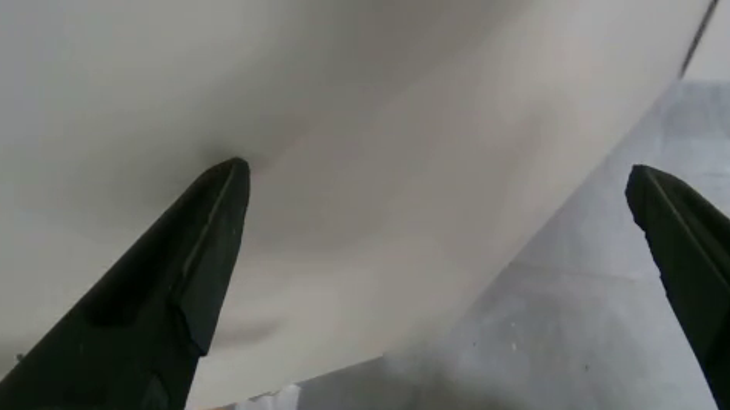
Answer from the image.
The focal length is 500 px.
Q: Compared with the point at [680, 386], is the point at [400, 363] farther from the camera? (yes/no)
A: Yes.
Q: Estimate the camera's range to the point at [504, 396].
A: 69cm.
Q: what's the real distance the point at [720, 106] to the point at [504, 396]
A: 48cm.
